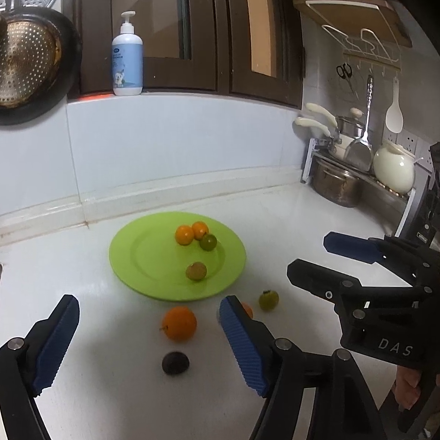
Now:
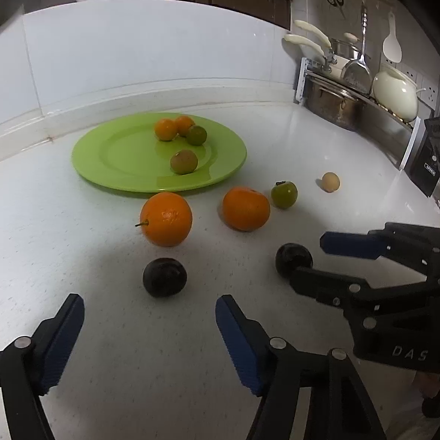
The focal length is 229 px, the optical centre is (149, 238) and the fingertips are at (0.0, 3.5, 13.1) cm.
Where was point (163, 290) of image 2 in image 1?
[173, 370]
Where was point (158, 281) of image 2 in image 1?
[170, 365]
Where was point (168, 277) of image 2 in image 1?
[178, 362]
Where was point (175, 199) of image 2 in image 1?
[187, 313]
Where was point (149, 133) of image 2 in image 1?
[170, 234]
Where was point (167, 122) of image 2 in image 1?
[185, 229]
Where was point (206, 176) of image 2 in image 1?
[213, 285]
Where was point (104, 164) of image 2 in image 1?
[134, 265]
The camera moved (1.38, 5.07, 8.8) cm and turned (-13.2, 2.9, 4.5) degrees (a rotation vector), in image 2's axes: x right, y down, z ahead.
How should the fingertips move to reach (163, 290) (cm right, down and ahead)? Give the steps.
In image 1: (173, 370)
Lens distortion: too large to triangulate
Depth ~ 13.8 cm
Right of the camera = (x - centre x) * depth / focal length = (163 - 149) * 13.8 / 229 = 0.8 cm
Down from the camera = (y - centre y) * depth / focal length = (290 - 238) * 13.8 / 229 = 3.1 cm
From the fingertips = (right, down, depth) - fingertips = (0.8, 3.1, 13.8) - (0.0, 3.5, 13.1) = (0.8, -0.4, 0.7) cm
Between the fingers? maybe
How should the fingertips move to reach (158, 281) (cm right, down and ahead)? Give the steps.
In image 1: (170, 365)
Lens distortion: too large to triangulate
Depth ~ 13.7 cm
Right of the camera = (x - centre x) * depth / focal length = (158 - 149) * 13.7 / 229 = 0.5 cm
Down from the camera = (y - centre y) * depth / focal length = (281 - 238) * 13.7 / 229 = 2.6 cm
From the fingertips = (right, down, depth) - fingertips = (0.5, 2.6, 13.7) - (0.0, 3.5, 13.1) = (0.5, -0.9, 0.6) cm
Between the fingers? maybe
